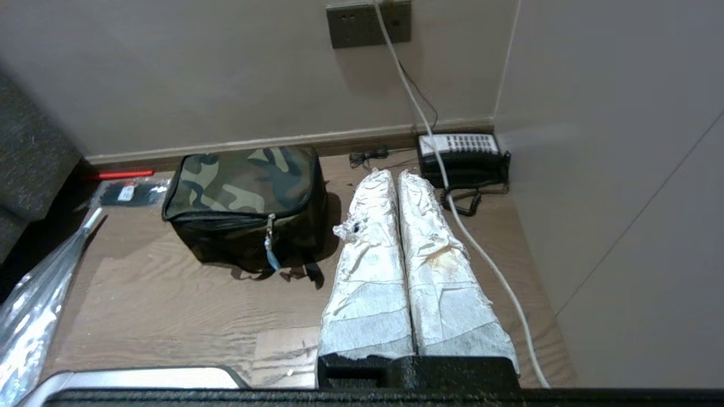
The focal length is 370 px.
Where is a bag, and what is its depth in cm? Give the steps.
Location: (243, 181)
Edges: (163, 220), (327, 205)
Span in the image = sqrt((327 - 163)^2 + (220 - 205)^2) = 165 px
Physical span: about 33.5 cm
Depth = focal length * physical span / span in the image = 370 * 33.5 / 165 = 75.1 cm
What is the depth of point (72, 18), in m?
0.731
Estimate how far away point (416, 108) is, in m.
0.933
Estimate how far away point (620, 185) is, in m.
0.474
